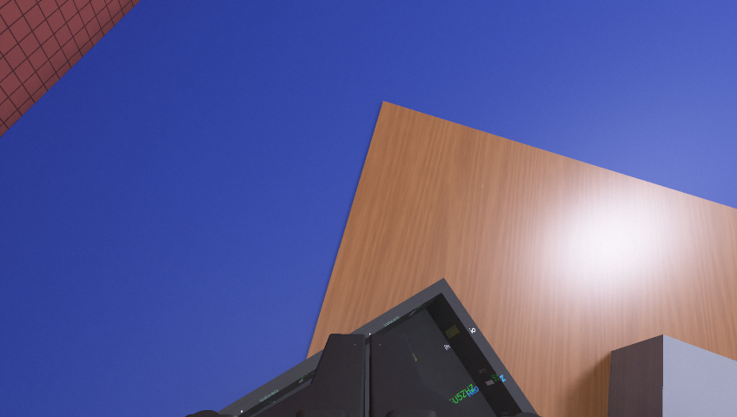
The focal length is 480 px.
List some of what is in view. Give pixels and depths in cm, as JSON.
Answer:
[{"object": "block", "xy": [671, 380], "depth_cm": 25.2}]

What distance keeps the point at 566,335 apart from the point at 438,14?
11.33 inches

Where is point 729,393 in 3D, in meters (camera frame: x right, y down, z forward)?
(0.191, 0.098, 0.254)

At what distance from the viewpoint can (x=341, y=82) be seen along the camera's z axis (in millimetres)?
372

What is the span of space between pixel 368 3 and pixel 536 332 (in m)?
0.299

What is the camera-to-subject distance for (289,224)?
30.9cm

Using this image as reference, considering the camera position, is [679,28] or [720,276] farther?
[679,28]

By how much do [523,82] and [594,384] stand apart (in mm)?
241

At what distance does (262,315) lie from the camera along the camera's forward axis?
11.03 inches

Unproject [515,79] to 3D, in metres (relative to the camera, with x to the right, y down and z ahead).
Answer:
(0.124, -0.109, 0.405)

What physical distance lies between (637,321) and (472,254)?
0.117m

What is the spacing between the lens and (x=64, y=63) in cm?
55.0

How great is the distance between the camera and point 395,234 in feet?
1.039

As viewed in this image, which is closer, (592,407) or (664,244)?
(592,407)

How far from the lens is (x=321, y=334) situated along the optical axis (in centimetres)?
27.9

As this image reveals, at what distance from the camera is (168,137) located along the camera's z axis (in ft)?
1.062

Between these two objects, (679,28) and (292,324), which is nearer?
(292,324)

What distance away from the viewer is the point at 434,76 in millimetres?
391
